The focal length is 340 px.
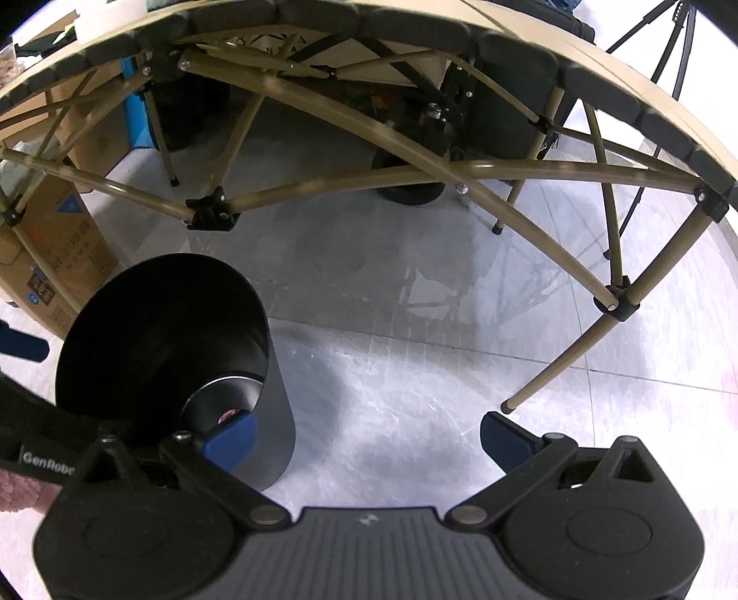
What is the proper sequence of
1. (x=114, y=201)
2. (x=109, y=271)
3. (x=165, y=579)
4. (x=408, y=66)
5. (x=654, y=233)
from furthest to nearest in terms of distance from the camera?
(x=654, y=233), (x=114, y=201), (x=109, y=271), (x=408, y=66), (x=165, y=579)

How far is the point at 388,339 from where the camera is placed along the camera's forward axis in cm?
58.7

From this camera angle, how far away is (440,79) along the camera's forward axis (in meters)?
0.538

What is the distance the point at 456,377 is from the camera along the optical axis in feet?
1.857

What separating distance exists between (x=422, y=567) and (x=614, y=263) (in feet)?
1.194

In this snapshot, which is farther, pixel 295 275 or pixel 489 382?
pixel 295 275

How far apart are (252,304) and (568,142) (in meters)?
1.354

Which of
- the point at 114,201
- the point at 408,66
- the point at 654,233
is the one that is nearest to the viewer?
the point at 408,66

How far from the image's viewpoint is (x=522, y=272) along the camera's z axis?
70.1cm

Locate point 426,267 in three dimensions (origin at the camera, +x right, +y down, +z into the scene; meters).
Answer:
(0.112, -0.131, 0.673)

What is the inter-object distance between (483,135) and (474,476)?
2.554 feet

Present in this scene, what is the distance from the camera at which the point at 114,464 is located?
0.216ft

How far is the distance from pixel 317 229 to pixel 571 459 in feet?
2.261

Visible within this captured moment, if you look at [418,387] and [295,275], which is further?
[295,275]

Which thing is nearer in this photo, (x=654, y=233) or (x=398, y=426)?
(x=398, y=426)

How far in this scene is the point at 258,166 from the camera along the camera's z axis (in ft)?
2.606

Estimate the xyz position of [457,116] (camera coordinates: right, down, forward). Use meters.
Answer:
(0.173, -0.429, 0.566)

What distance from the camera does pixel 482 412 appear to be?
1.768 ft

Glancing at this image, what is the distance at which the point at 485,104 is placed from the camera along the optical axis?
643 mm

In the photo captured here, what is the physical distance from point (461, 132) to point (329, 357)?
53.4cm

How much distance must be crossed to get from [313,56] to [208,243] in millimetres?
452

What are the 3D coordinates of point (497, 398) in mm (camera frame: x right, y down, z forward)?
(218, 112, 553)

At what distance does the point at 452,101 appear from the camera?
542 mm
